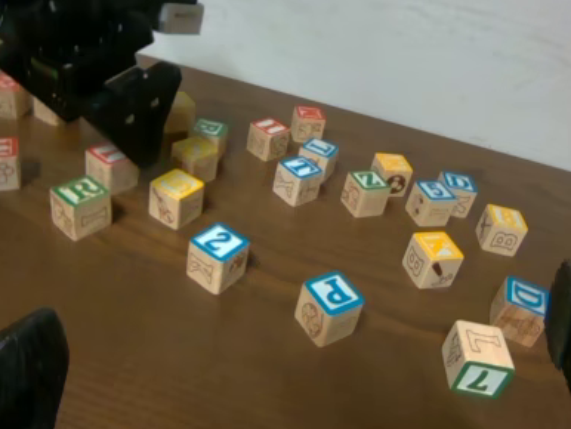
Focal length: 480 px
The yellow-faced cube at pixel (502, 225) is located thirty-six centimetres from the end effector's fingertips.
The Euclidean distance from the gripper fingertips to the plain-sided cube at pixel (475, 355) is twenty-two centimetres.
